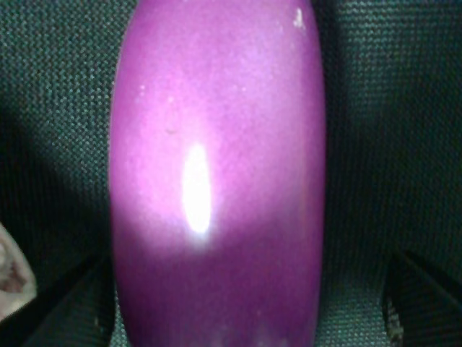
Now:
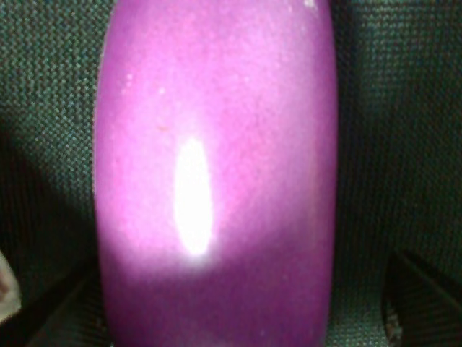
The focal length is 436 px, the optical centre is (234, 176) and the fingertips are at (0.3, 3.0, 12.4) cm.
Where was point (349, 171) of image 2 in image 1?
[339, 172]
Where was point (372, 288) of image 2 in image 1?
[361, 282]
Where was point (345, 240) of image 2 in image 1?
[336, 236]
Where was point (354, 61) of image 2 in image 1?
[341, 72]
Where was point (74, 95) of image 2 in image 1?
[88, 104]
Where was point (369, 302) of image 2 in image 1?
[359, 295]
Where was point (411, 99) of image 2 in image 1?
[394, 106]
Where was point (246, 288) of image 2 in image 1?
[244, 273]
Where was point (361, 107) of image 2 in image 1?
[348, 114]
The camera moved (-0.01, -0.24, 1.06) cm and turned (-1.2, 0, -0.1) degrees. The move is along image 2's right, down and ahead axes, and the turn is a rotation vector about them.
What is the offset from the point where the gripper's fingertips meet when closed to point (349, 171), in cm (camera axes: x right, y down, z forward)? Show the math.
Match in image 1: (339, 172)
Lens distortion: small
Corrected for the turn = (339, 172) rotated by (1.2, 0, 0.1) degrees = (339, 163)
Disparity in x = 339 - 349 = -10 px
Pixels from centre = 339 - 234 = 105 px
Depth = (focal length * move right - pixels from centre * move ahead) / disparity = (436 * (-0.01) - 105 * 1.06) / (-10) = (-4.36 - 111.3) / (-10) = -115.66 / (-10) = 11.6 cm
Right of the camera = (x - centre x) * depth / focal length = (349 - 234) * 11.6 / 436 = 3.1 cm
Down from the camera = (y - centre y) * depth / focal length = (171 - 176) * 11.6 / 436 = -0.1 cm
Offset = (right, down, depth) - fingertips = (3.1, -0.1, 11.6) - (0.3, 3.0, 12.4) = (2.8, -3.1, -0.8) cm
Is that point where the fingertips would close? no
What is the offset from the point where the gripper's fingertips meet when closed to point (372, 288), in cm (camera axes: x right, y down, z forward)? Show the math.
Match in image 1: (361, 282)
Lens distortion: small
Corrected for the turn = (361, 282) rotated by (1.2, 0, 0.1) degrees = (360, 273)
Disparity in y = 273 - 288 = -15 px
Pixels from centre = 273 - 176 = 97 px
Depth = (focal length * move down - pixels from centre * move ahead) / disparity = (436 * (-0.24) - 97 * 1.06) / (-15) = (-104.64 - 102.82) / (-15) = -207.46 / (-15) = 13.8 cm
Right of the camera = (x - centre x) * depth / focal length = (372 - 234) * 13.8 / 436 = 4.4 cm
Down from the camera = (y - centre y) * depth / focal length = (288 - 176) * 13.8 / 436 = 3.5 cm
Offset = (right, down, depth) - fingertips = (4.4, 3.5, 13.8) - (0.3, 3.0, 12.4) = (4.1, 0.5, 1.4) cm
Is that point where the fingertips would close? maybe
